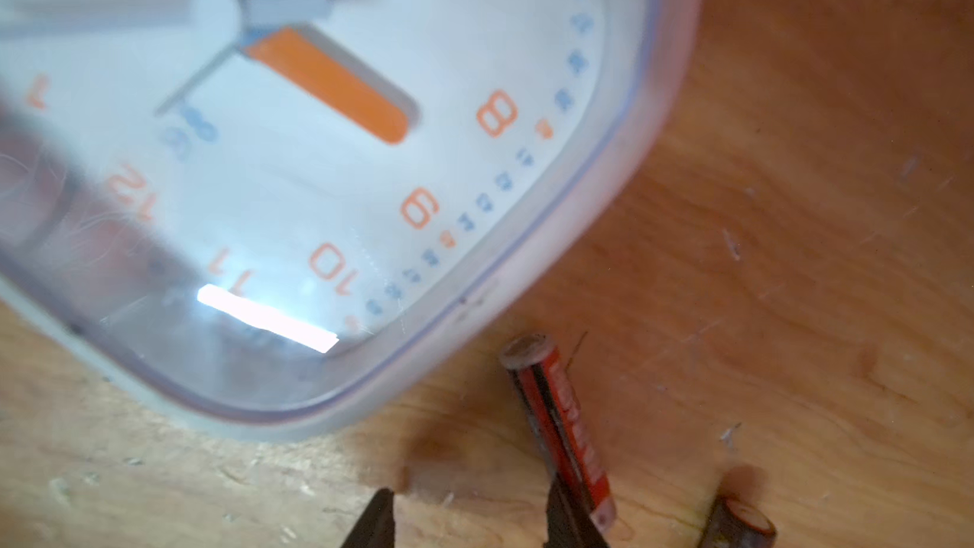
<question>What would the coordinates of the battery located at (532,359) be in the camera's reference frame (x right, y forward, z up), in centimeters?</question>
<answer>(1.3, 8.9, -1.6)</answer>
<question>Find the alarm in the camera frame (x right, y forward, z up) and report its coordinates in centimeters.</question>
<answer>(-2.9, 5.5, 1.7)</answer>
